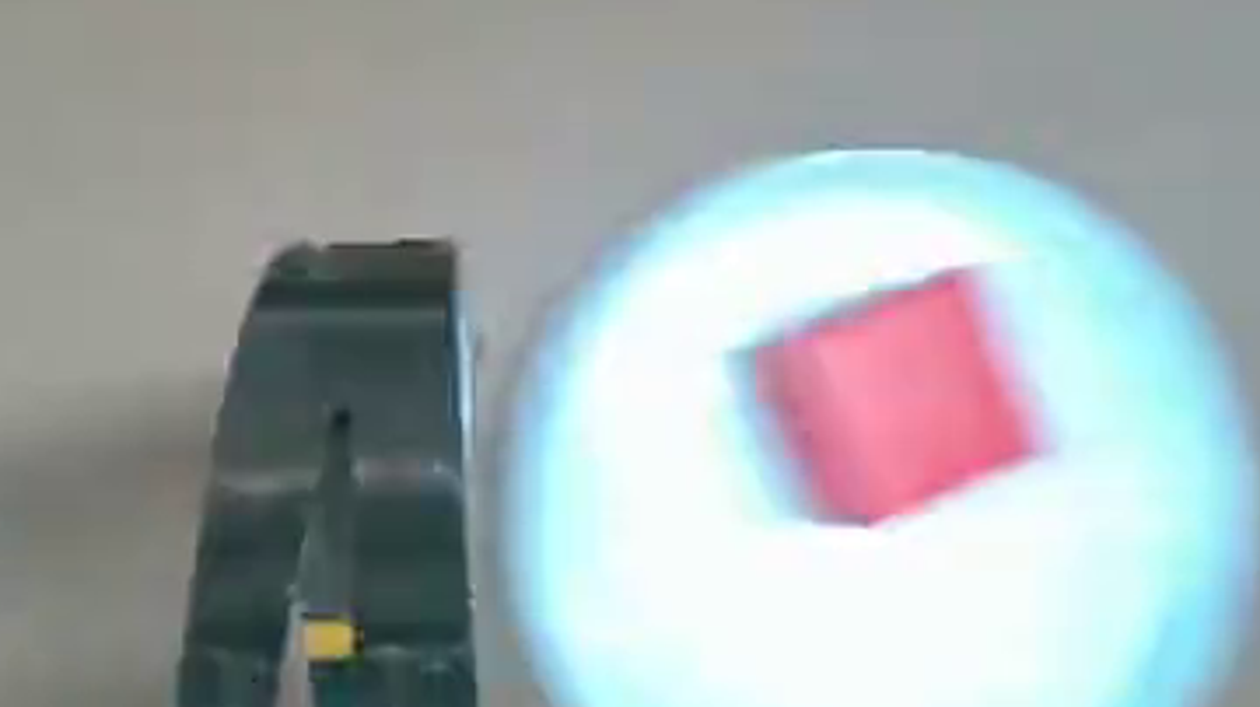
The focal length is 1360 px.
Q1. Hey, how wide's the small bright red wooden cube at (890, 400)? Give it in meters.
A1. 0.060 m

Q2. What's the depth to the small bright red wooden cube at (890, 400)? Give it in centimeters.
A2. 31.4 cm

